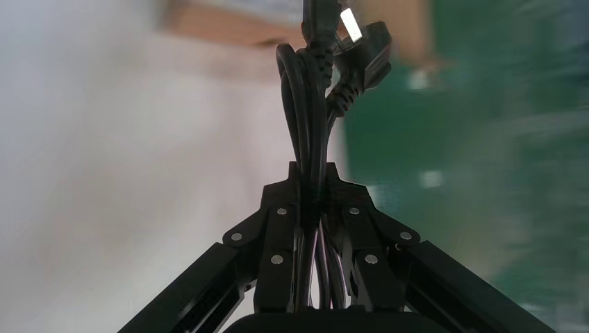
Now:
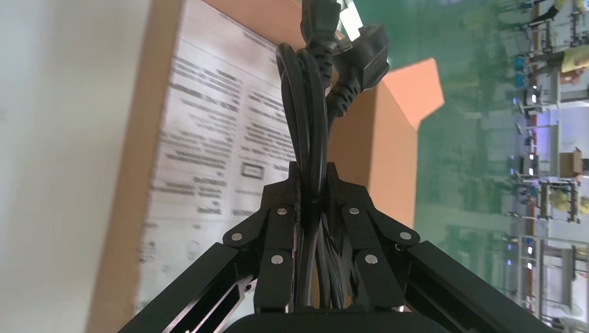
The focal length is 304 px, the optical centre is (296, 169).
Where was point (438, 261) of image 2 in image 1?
on the gripper
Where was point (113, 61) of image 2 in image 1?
out of view
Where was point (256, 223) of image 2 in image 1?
on the gripper
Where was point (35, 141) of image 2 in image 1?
out of view
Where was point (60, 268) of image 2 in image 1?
out of view
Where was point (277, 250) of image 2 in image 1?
on the gripper
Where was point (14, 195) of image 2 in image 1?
out of view
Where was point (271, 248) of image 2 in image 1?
on the gripper
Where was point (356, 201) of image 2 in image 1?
on the gripper
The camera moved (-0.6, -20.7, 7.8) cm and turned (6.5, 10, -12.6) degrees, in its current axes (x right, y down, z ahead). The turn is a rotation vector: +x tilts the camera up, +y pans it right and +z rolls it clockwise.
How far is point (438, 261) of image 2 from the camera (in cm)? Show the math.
Same point in image 1: it moves with the camera, so can't triangulate
Depth by eye: about 8.6 cm
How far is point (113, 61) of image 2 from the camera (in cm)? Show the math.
Same point in image 1: out of view, so can't triangulate
Depth by eye: about 17.2 cm
